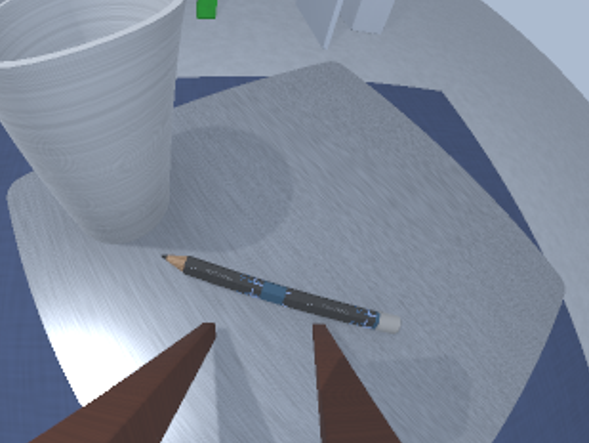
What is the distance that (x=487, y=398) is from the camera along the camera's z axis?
0.149 metres

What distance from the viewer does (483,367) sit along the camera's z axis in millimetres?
159

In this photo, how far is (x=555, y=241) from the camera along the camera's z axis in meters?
1.287

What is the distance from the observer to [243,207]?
0.605ft

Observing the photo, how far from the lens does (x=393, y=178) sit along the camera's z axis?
22.1 centimetres

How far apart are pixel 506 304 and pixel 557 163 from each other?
222.8 centimetres

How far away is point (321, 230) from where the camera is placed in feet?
0.613

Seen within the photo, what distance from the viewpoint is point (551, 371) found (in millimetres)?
163

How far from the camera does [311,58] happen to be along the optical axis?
1.607 meters

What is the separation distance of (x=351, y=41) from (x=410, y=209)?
197.5cm

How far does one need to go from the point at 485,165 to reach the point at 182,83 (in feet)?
0.855

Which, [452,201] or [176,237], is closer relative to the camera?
[176,237]

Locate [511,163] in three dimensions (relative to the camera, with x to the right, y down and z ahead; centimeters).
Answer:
(117.1, -30.5, 152.5)

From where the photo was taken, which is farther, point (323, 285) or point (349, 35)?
point (349, 35)

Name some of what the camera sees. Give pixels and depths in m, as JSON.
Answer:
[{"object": "pencil", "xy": [284, 295], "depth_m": 0.152}, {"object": "cup", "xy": [90, 90], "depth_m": 0.074}]

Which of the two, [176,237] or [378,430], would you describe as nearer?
[378,430]

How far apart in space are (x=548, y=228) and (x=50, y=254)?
5.940 feet

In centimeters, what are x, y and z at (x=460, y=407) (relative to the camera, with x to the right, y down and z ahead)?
(8.7, 10.0, 14.4)
